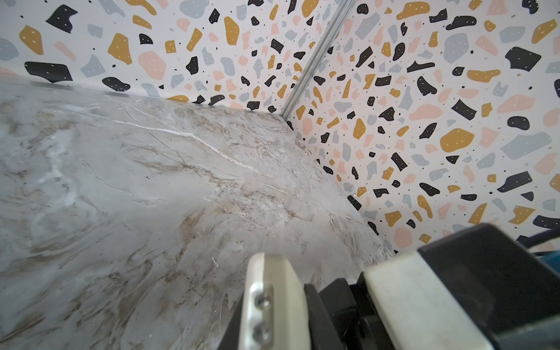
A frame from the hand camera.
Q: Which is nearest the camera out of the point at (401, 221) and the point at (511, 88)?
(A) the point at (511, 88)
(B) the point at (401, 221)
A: A
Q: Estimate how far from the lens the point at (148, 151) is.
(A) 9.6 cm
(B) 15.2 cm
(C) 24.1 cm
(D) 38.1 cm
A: D
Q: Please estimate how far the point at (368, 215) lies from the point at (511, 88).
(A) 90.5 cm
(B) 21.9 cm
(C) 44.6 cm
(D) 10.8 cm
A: C
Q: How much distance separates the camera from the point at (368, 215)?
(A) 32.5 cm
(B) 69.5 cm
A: B
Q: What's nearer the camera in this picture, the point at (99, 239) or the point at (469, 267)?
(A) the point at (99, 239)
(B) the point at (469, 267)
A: B
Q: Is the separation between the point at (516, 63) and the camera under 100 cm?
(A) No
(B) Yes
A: B
